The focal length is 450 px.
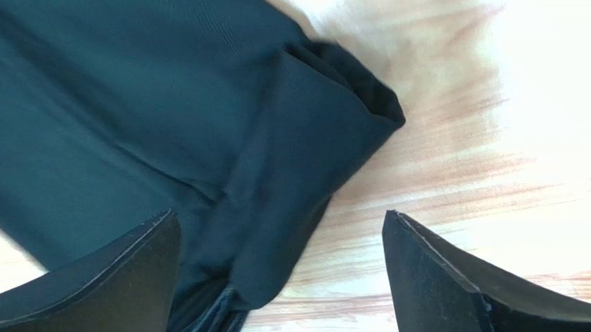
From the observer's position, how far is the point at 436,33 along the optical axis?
17.8 cm

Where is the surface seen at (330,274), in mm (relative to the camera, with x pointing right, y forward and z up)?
(18, 233, -56)

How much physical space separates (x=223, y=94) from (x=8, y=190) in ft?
0.583

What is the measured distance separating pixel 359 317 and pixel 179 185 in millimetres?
118

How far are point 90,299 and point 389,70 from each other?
0.481 ft

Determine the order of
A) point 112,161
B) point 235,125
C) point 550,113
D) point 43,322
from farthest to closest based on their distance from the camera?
point 112,161 > point 235,125 > point 550,113 > point 43,322

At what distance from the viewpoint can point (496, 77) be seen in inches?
6.98

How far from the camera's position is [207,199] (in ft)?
0.779

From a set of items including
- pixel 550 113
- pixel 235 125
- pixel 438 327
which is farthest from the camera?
pixel 235 125

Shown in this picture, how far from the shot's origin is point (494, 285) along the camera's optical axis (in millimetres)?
85

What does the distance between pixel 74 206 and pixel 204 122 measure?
11.4 cm

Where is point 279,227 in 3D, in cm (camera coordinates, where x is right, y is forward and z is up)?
(-0.8, 21.2, -2.9)

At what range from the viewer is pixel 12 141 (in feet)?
0.893

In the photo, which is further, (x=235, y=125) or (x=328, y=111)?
(x=235, y=125)

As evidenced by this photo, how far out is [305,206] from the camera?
0.677 feet

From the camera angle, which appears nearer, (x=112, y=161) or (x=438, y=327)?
(x=438, y=327)

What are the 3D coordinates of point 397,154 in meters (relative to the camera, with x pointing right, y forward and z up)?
(0.045, 0.200, 0.005)

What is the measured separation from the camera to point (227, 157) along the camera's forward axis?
0.225 m

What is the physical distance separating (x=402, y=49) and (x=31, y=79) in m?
0.199

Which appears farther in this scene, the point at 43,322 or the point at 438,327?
the point at 438,327

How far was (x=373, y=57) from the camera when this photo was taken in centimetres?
18.9

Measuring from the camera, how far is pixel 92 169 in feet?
0.849

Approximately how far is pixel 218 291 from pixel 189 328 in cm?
2.5
